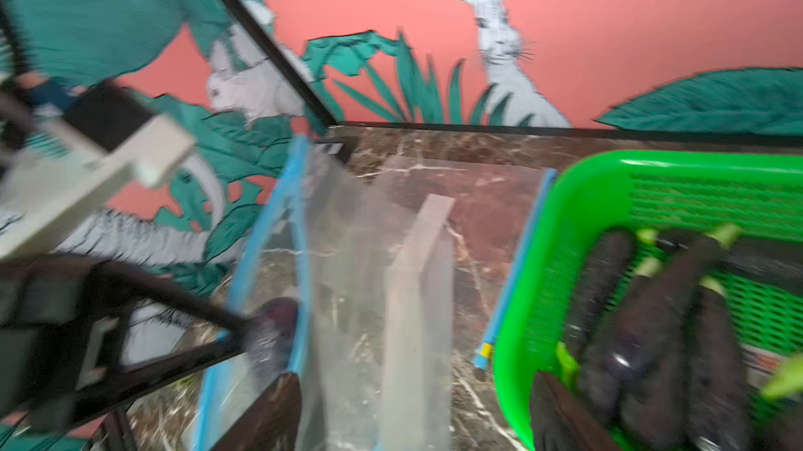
- Lateral offset direction of the dark eggplant at <611, 255> relative to the TCP: left or right? Tell me briefly.
- Right, as far as I can tell.
- how far forward along the tool axis is the green basket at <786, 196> relative to the finger tips
Use metres. Tell me briefly.
- 0.175 m from the fingertips.
- how far left-right is the green basket relative to the hand
Use metres. Answer in a sentence.
- It's 0.299 m right.
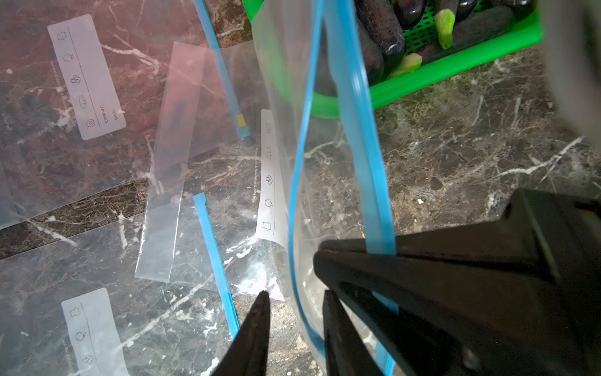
- Lateral offset direction of the bag label at <76, 43> relative to the TCP: left or right? Tell me briefly.
- Left, as far as I can tell.
- how far forward along the tool axis is the green basket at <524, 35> relative to the finger tips
Use metres. Tell me briefly.
- 0.159 m from the fingertips.
- how far left-right is the green basket relative to the hand
Use metres. Answer in a sentence.
- It's 0.205 m right.
